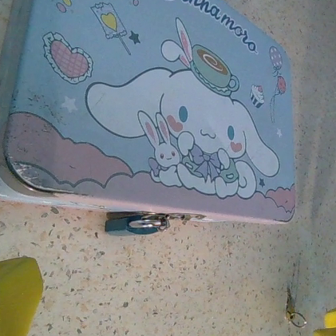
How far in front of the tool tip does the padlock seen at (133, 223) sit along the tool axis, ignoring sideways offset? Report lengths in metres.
0.070 metres
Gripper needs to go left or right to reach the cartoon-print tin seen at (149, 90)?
left
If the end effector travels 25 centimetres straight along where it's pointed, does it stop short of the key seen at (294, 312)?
no
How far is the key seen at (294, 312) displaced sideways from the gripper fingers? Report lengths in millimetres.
right by 104 millimetres
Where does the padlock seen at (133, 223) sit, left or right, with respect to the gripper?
left
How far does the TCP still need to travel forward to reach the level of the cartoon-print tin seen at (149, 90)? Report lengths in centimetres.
7.0 centimetres
